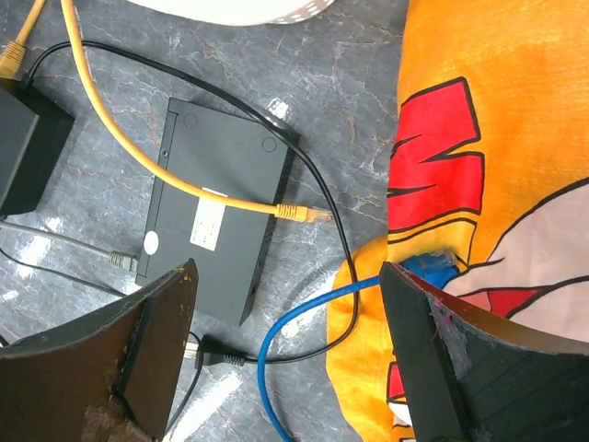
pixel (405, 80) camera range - 21.7 cm
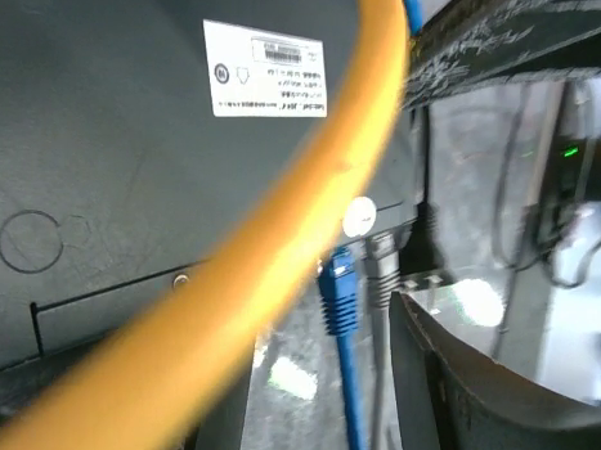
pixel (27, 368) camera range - 11.1 cm
